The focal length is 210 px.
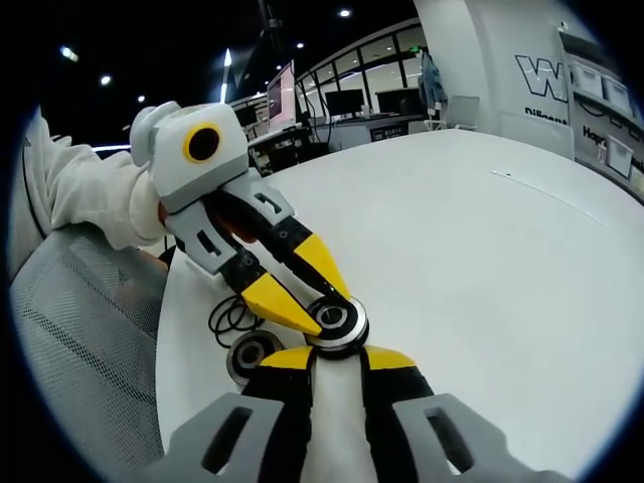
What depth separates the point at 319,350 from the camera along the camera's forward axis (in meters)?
0.118

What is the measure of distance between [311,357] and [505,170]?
471 millimetres

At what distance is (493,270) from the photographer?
14.2cm

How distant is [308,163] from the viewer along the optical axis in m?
0.587

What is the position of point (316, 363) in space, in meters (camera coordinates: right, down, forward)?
(-0.010, 0.073, 0.119)

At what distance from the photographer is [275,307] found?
0.111m

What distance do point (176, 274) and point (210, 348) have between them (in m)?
0.173

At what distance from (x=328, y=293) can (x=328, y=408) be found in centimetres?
7.2

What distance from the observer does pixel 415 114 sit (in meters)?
1.978

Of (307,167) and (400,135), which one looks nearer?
(307,167)

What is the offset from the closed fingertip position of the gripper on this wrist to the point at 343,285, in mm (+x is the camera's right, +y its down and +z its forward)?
(3, -38, 6)

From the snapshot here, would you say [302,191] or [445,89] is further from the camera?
[445,89]

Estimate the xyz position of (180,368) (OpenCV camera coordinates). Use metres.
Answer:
(-0.128, 0.103, 0.123)

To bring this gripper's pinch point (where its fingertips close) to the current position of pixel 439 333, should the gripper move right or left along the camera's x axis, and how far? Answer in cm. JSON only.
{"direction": "right", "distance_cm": 6.4}

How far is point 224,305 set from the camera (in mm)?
180

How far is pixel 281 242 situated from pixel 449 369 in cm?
13.1

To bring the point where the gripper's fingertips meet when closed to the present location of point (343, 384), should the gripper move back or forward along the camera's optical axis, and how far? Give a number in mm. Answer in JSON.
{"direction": "back", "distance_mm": 20}

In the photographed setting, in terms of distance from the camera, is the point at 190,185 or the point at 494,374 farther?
the point at 190,185

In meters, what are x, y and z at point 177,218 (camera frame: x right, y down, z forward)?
(-0.107, -0.020, 0.118)

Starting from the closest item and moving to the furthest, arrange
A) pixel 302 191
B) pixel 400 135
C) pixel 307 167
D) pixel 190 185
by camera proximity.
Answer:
pixel 190 185 < pixel 302 191 < pixel 307 167 < pixel 400 135

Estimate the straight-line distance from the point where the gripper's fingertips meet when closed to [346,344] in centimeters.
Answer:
1.5

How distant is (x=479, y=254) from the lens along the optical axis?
0.529ft

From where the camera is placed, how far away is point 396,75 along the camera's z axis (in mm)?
2645

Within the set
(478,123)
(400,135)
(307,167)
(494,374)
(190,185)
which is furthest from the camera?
(400,135)

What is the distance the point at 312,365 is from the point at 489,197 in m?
0.300

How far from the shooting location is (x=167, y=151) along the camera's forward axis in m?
0.087

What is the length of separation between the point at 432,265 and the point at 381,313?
0.064 m
